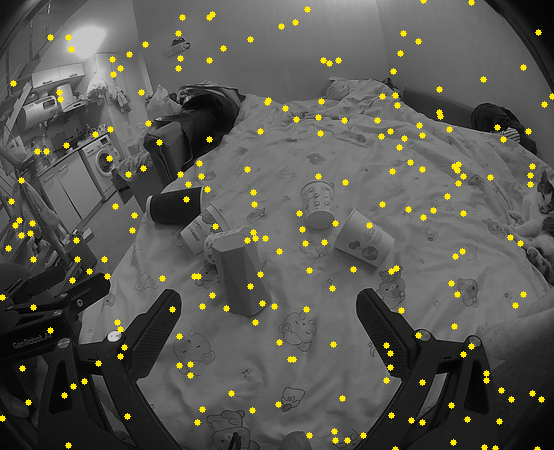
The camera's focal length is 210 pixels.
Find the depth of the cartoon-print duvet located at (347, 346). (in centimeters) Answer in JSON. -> {"answer_cm": 21.1}
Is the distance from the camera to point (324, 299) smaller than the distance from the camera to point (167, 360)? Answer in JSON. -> {"answer": false}
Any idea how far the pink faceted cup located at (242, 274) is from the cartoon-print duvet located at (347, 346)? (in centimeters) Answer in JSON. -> {"answer_cm": 15.2}
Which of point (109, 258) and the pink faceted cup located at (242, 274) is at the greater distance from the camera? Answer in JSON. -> {"answer": "point (109, 258)"}
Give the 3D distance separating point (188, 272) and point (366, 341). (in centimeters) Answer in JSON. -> {"answer_cm": 29.9}
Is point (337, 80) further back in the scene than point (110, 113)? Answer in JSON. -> {"answer": false}
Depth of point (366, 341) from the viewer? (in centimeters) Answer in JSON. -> {"answer_cm": 20.9}
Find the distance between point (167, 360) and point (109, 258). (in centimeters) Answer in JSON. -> {"answer_cm": 149.2}
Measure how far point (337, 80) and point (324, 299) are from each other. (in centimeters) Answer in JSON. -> {"answer_cm": 160.2}
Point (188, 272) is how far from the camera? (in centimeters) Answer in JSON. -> {"answer_cm": 35.2}
